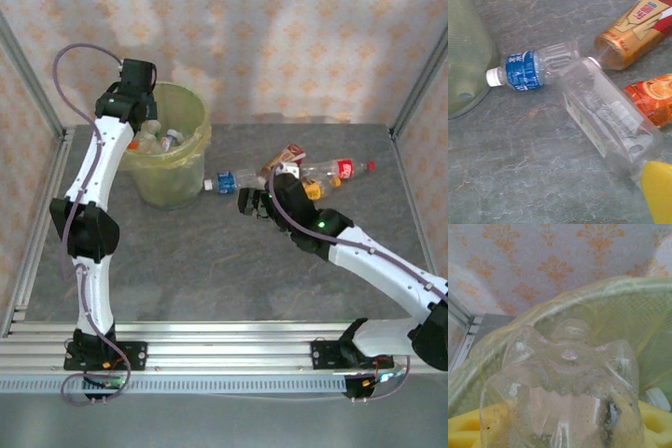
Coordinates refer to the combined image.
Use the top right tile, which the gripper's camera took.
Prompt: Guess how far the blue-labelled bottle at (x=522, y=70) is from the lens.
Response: 33.0 cm

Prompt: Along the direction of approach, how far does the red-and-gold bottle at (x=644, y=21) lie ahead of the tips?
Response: 24.7 cm

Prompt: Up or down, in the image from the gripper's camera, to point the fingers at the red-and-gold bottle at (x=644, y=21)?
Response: Up

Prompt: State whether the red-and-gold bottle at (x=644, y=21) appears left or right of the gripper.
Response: Right

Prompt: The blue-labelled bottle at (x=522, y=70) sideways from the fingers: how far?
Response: 2.0 cm to the left

